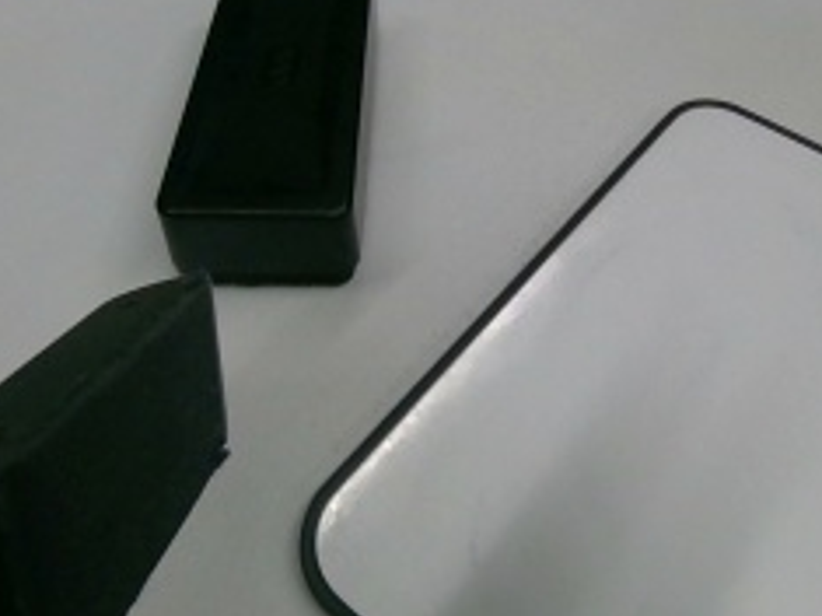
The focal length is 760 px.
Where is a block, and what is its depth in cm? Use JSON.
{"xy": [271, 103], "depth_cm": 21.4}
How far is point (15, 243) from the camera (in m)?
0.214
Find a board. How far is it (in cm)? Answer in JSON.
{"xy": [729, 418], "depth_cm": 19.0}
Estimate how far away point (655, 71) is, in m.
0.284
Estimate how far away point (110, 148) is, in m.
0.239
